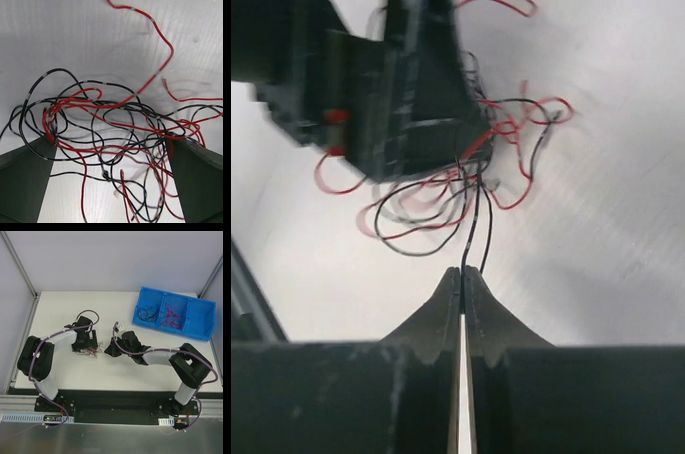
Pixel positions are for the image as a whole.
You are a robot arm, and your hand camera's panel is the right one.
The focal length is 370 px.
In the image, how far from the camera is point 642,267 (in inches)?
6.57

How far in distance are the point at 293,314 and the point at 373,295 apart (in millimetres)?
100

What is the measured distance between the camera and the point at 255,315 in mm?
352

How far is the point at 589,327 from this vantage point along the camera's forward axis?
17.8 cm

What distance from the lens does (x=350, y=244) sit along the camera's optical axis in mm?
285

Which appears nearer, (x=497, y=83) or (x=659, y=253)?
(x=659, y=253)

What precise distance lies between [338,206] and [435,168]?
0.501 feet

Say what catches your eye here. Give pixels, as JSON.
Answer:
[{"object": "black strand", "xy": [474, 222]}]

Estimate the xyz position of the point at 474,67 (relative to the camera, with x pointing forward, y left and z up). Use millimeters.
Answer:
(232, -10, 100)

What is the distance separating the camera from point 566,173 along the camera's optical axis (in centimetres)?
19.2

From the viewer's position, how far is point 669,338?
15.8cm

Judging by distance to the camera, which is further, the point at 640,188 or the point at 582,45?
the point at 582,45

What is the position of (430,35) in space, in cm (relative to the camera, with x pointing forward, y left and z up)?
(14.2, 1.1, 7.3)

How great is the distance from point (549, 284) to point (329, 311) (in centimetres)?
18.3

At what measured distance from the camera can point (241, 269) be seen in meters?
0.378

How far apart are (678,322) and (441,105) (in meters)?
0.140

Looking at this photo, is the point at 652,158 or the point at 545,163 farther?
the point at 545,163

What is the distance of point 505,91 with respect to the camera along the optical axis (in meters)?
0.218
